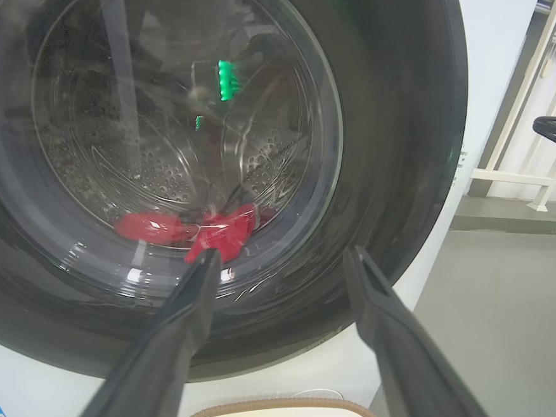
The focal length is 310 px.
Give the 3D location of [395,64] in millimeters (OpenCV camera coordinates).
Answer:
(87, -106, 224)

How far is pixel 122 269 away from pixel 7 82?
7.51 inches

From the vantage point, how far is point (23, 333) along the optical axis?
0.274 metres

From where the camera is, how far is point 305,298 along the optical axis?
32.5 centimetres

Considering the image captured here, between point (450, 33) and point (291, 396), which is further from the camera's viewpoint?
point (291, 396)

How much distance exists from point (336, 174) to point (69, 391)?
0.392m

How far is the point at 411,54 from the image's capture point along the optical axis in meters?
0.218

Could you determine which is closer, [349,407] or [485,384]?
[349,407]

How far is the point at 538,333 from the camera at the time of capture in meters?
0.756

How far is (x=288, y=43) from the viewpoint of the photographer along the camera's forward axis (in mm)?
247

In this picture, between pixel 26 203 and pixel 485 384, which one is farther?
pixel 485 384

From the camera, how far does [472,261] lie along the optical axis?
102.9 centimetres

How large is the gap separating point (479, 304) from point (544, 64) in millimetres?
1030

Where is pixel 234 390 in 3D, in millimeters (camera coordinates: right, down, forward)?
(-55, 235, 401)

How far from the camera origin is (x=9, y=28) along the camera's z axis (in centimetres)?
20.7

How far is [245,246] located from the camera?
364 mm

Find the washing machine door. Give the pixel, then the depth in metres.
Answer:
(403, 174), 0.266 metres

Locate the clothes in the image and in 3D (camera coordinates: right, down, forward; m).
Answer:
[222,231], at (-0.065, 0.028, 0.369)

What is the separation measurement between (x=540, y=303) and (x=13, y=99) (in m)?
1.204
